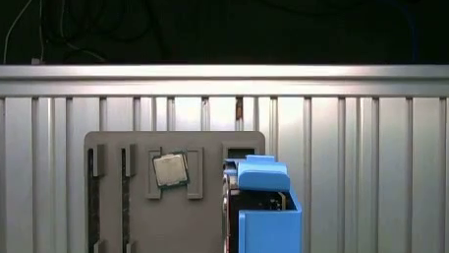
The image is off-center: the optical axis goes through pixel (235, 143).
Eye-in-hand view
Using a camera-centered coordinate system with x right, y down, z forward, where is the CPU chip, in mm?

-70, 28, 431

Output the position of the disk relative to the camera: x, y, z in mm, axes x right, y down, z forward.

10, 27, 117

